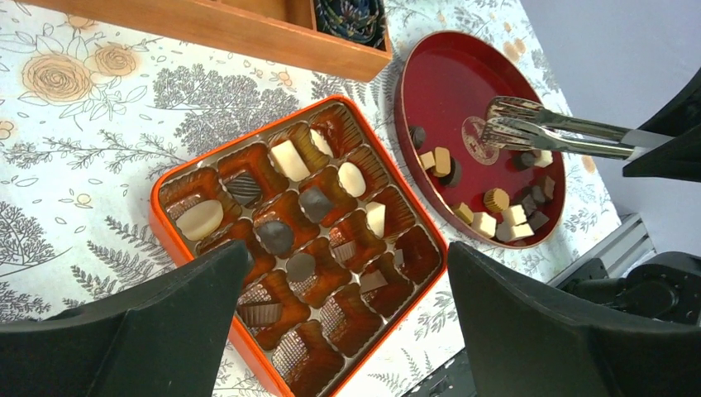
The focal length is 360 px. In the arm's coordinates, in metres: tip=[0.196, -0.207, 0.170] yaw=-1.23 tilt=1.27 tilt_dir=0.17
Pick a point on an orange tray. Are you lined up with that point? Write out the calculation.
Orange tray: at (305, 353)
Where the gripper would land if it went straight down: (259, 283)
Offset right in the image ≈ 0.047 m
Offset up in the image ≈ -0.049 m
Image right, in the arm's axes = (cos(yaw), sin(yaw)) = (cos(-1.23), sin(-1.23)) = (0.334, -0.942)
Image up, in the arm's axes = (-sin(yaw), cos(yaw)) = (0.942, 0.334)
Move = offset right · image right + offset up · image up = 0.047 · (0.334, -0.942) + (-0.049) · (0.942, 0.334) = (-0.030, -0.061) m
Goal = tip + move = (0.196, -0.207) + (-0.030, -0.061) = (0.166, -0.268) m
Length of the move = √((-0.030)² + (-0.061)²) = 0.068 m
Lined up (within 0.02 m)? 0.068 ≥ 0.02, so no
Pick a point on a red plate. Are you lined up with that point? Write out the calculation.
Red plate: at (459, 72)
Where the gripper would land if it went straight down: (259, 283)
Offset right in the image ≈ 0.259 m
Offset up in the image ≈ 0.309 m
Image right, in the arm's axes = (cos(yaw), sin(yaw)) = (cos(-1.23), sin(-1.23)) = (0.334, -0.942)
Image up, in the arm's axes = (-sin(yaw), cos(yaw)) = (0.942, 0.334)
Move = offset right · image right + offset up · image up = 0.259 · (0.334, -0.942) + 0.309 · (0.942, 0.334) = (0.378, -0.141) m
Goal = tip + move = (0.196, -0.207) + (0.378, -0.141) = (0.574, -0.348) m
Length of the move = √(0.378² + (-0.141)²) = 0.403 m
Lined up (within 0.02 m)? 0.403 ≥ 0.02, so no
